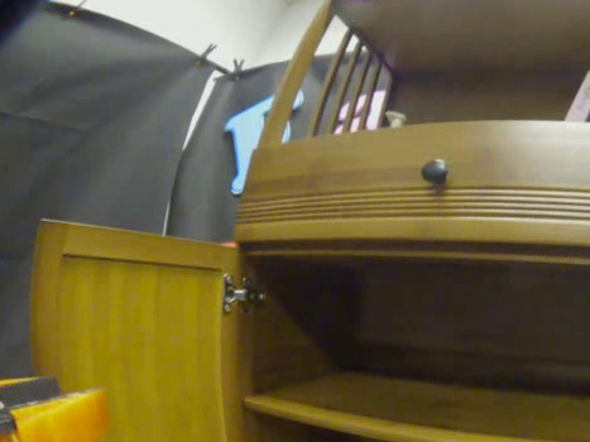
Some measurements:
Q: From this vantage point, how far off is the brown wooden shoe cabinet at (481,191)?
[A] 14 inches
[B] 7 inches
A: [A] 14 inches
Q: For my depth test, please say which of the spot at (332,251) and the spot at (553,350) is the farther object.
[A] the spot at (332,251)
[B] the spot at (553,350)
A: [B] the spot at (553,350)
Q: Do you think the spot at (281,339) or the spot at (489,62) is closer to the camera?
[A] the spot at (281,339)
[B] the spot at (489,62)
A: [A] the spot at (281,339)
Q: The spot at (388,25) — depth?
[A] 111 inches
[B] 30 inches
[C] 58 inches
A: [B] 30 inches
